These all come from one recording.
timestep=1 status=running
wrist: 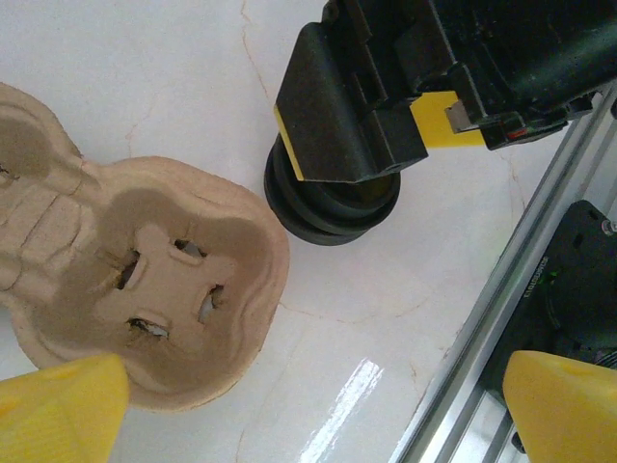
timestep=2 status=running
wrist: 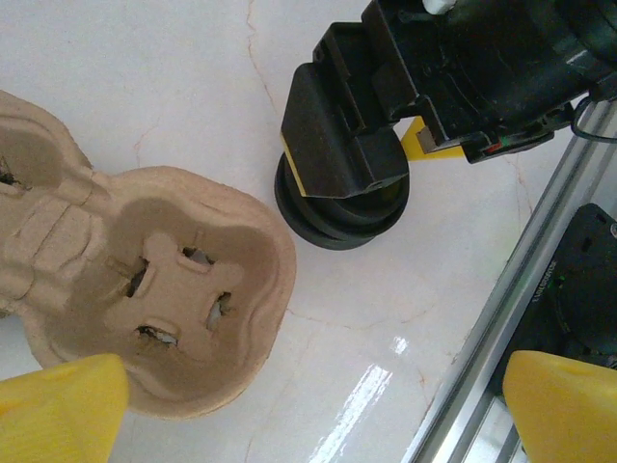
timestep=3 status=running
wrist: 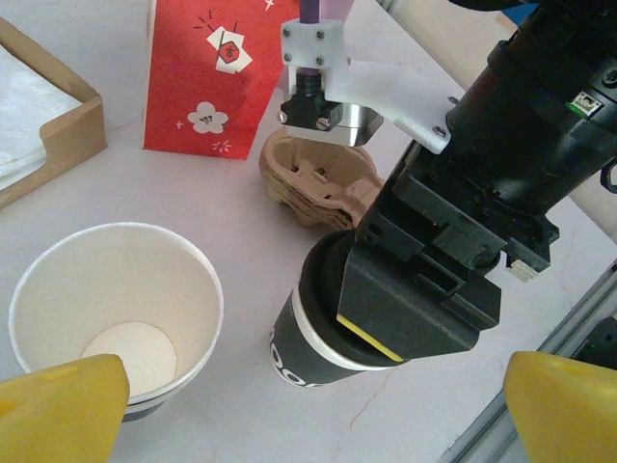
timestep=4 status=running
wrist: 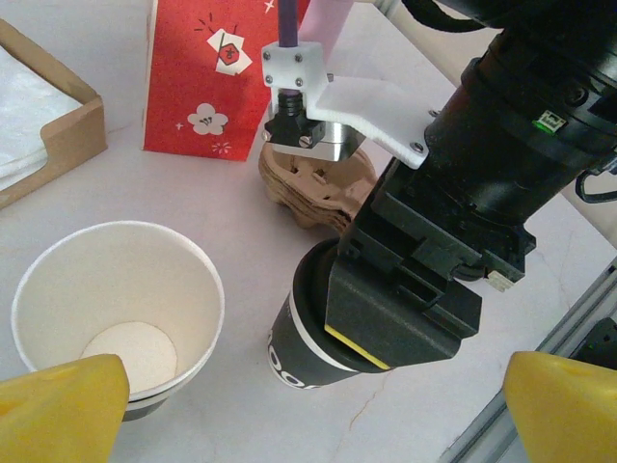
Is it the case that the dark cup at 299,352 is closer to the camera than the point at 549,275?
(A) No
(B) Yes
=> (B)
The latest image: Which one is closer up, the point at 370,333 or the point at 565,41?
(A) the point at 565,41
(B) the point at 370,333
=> (A)
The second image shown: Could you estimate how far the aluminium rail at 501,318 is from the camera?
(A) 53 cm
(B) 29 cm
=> (B)
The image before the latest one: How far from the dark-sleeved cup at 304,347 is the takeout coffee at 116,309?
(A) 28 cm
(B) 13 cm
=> (B)
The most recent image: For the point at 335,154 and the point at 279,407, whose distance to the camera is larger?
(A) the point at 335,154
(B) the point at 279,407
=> (B)
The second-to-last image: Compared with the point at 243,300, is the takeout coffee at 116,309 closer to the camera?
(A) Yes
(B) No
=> (A)
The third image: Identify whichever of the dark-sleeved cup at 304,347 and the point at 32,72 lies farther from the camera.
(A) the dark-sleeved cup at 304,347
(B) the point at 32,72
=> (B)
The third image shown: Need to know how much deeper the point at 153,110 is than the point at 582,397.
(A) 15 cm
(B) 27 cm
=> (B)
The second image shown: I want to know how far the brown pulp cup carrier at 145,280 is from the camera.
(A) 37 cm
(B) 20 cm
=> (B)
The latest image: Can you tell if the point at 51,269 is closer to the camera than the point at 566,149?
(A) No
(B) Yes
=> (A)
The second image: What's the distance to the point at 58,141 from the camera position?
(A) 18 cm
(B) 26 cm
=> (A)
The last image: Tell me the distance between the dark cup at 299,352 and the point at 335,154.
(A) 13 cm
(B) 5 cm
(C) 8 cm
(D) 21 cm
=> (A)
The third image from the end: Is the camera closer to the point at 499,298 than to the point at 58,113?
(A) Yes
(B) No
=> (B)
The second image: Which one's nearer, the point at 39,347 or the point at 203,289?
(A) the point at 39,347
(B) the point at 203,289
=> (A)
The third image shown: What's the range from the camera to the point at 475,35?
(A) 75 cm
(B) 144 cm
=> (A)
